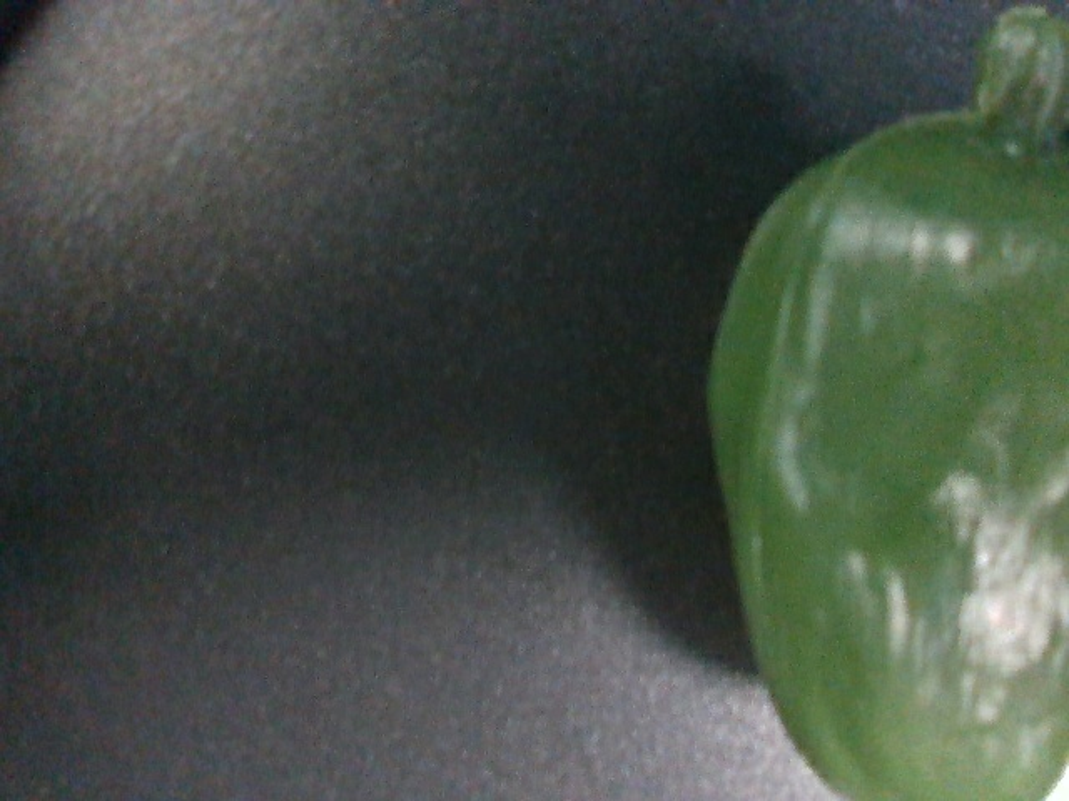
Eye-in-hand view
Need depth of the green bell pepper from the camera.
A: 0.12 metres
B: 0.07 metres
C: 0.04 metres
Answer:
B
